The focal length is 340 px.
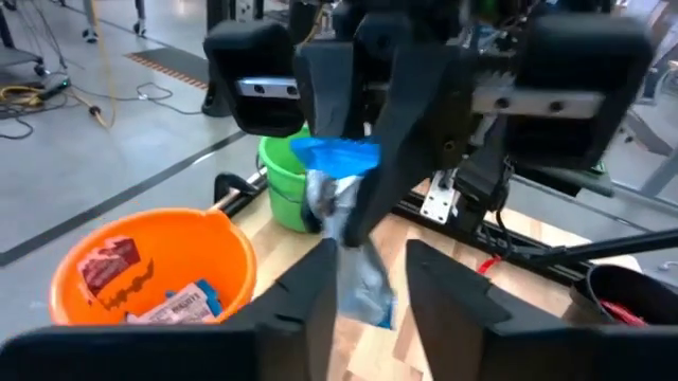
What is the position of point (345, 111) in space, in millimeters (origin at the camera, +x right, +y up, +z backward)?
(2, 33, -138)

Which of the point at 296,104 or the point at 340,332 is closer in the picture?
the point at 296,104

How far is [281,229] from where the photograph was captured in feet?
1.910

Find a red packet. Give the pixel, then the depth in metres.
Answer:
(109, 260), 0.347 metres

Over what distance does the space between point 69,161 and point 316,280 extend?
7.779 ft

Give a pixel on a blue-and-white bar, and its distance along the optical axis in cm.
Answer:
(182,307), 38.0 cm

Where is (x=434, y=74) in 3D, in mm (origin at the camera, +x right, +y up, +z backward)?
(35, 45, -130)

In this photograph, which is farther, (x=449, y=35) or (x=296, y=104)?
(x=296, y=104)

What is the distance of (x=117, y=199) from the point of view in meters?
1.732

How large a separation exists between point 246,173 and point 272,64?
2.034 metres

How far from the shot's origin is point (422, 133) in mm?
134

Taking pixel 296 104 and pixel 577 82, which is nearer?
pixel 577 82

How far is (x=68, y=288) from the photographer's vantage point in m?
0.291

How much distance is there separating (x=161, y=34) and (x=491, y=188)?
420.9cm

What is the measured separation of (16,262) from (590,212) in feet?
10.989

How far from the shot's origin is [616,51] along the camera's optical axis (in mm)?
119

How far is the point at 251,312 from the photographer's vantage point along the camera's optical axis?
0.062 metres

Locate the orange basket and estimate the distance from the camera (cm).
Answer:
(148, 280), 39.7 cm

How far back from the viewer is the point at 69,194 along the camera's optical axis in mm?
1697

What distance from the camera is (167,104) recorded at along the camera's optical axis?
2.613 metres
